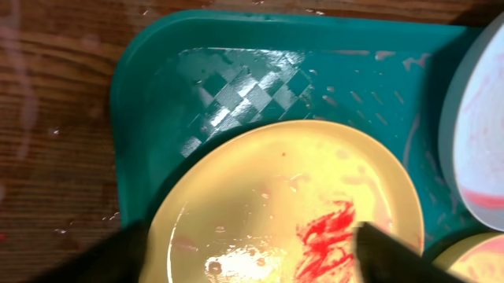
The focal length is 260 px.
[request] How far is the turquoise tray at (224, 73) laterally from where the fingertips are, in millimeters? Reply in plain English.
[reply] To be in line with the turquoise tray at (224, 73), the fingertips should slide 16 millimeters to the left.
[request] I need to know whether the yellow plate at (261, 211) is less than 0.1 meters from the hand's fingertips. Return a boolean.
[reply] True
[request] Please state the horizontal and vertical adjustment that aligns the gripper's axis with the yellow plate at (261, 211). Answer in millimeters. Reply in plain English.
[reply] In the gripper's frame, pointing the fingers straight at the yellow plate at (261, 211) calls for a shift of 6 millimeters to the right and 42 millimeters down.
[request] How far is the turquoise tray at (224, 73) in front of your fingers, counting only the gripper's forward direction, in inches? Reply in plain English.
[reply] The along-axis distance from the fingertips to the turquoise tray at (224, 73) works out to 3.3 inches.
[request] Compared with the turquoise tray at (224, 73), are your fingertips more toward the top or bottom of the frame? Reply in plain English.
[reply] The fingertips are closer to the bottom edge than the turquoise tray at (224, 73).
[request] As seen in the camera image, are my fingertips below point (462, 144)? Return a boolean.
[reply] True.
